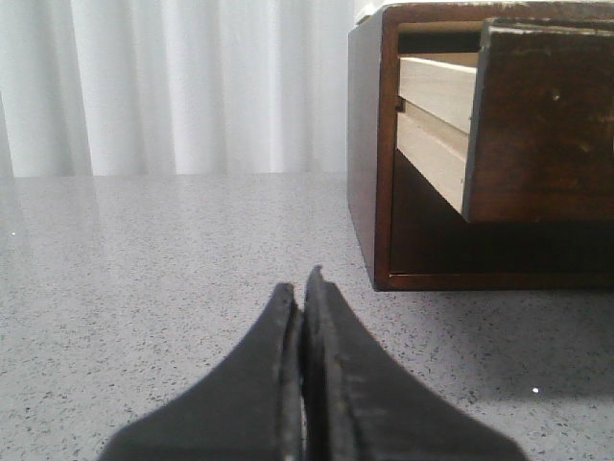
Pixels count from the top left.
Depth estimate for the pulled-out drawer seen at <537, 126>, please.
It's 0.185 meters away.
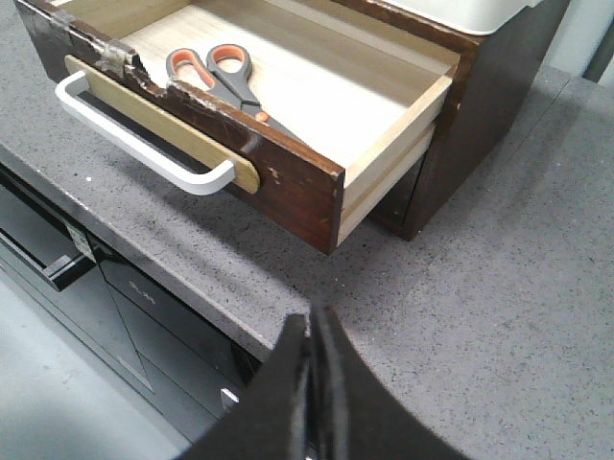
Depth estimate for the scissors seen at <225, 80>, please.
It's 0.410 meters away.
